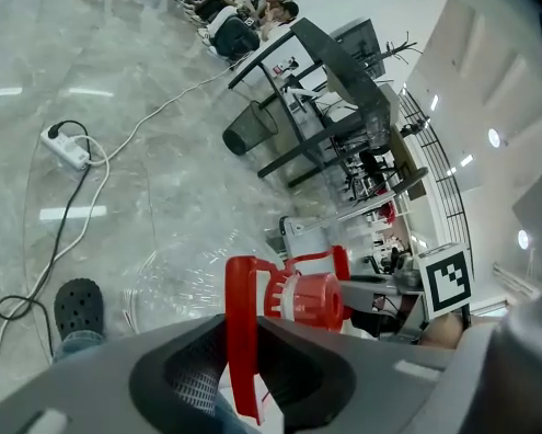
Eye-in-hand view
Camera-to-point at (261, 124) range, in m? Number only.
0.827
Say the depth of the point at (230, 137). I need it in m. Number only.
0.936
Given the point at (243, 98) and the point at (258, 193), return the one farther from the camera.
point at (243, 98)
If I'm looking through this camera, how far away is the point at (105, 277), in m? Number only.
0.302
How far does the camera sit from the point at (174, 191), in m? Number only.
0.584
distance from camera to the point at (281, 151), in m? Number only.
1.562
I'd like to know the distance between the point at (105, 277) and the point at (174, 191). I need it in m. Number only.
0.401
